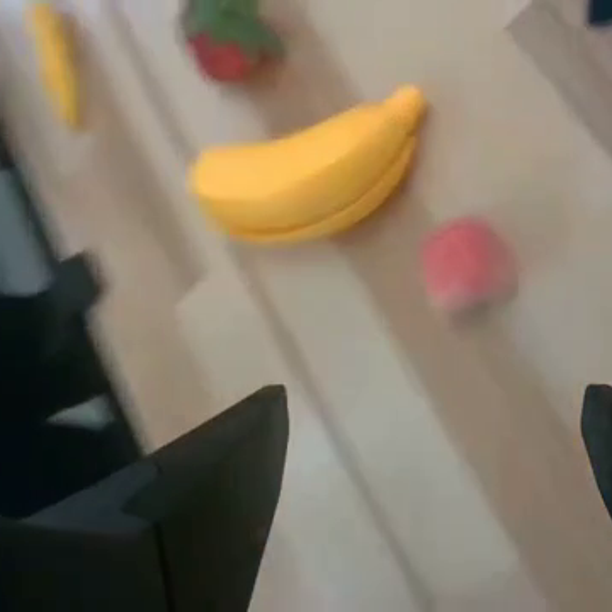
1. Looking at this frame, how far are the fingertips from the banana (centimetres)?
Approx. 9.6 centimeters.
